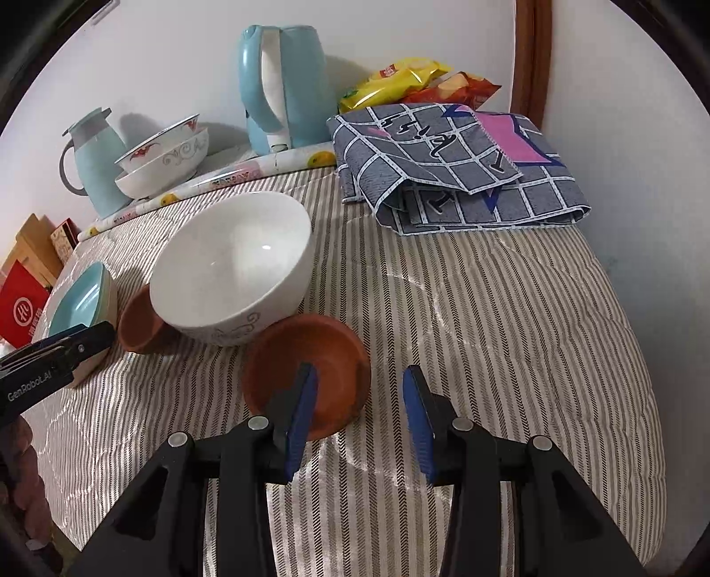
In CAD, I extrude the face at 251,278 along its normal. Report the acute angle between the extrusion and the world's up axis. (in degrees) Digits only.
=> 26
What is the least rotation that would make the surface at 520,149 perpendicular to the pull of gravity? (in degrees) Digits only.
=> 25
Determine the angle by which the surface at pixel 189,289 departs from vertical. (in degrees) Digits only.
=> 29
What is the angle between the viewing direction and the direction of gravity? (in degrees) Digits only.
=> 38
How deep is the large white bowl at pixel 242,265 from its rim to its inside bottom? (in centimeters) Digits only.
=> 4.7
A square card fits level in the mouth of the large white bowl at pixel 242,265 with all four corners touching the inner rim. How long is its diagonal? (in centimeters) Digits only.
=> 11.5
